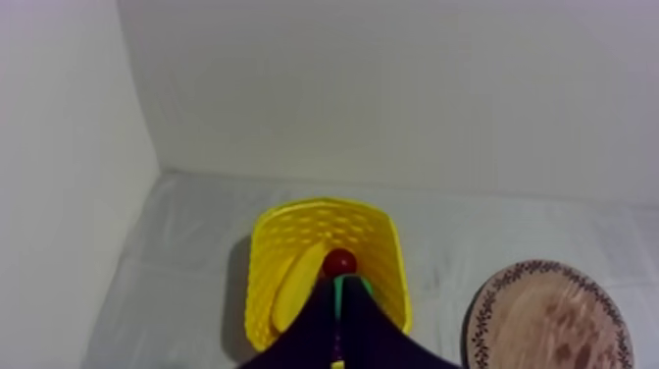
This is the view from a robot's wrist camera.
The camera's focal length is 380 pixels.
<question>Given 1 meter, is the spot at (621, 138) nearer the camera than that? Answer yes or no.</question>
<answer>yes</answer>
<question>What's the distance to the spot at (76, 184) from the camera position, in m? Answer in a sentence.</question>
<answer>The spot at (76, 184) is at a depth of 0.443 meters.</answer>
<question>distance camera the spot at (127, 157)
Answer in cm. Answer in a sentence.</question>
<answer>The estimated depth of the spot at (127, 157) from the camera is 58.2 centimeters.</answer>
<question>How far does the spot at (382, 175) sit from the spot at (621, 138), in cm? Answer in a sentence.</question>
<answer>In the real scene, the spot at (621, 138) and the spot at (382, 175) are separated by 49.7 centimeters, point to point.</answer>
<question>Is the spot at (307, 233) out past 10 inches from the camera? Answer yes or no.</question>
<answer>yes</answer>
